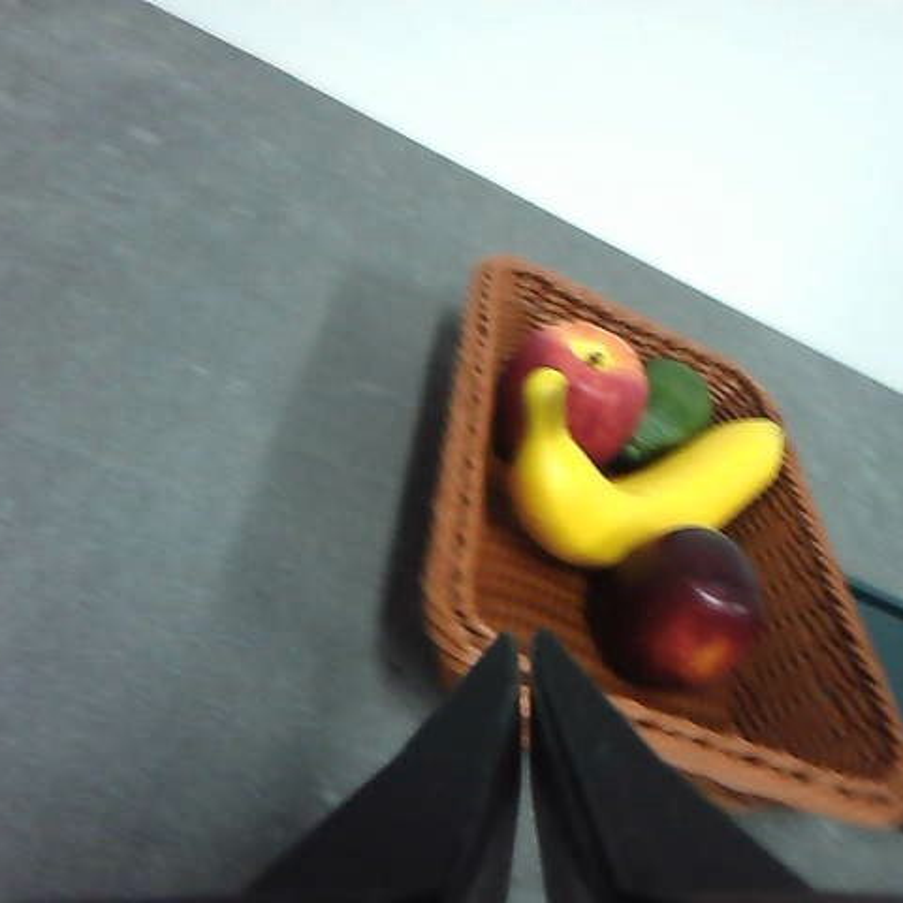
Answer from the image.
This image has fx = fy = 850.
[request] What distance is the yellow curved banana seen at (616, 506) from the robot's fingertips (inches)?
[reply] approx. 9.2in
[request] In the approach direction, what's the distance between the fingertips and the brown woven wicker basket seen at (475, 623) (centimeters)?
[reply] approx. 11.5cm
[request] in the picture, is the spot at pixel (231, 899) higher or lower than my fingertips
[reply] lower
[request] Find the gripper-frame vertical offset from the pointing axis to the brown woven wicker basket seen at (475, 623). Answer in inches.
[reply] down 2.6in
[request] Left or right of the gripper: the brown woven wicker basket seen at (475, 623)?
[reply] left
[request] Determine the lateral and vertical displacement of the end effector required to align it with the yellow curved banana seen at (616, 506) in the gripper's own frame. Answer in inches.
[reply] right 1.4in, then down 2.9in
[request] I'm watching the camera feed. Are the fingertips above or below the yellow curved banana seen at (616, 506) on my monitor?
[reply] below
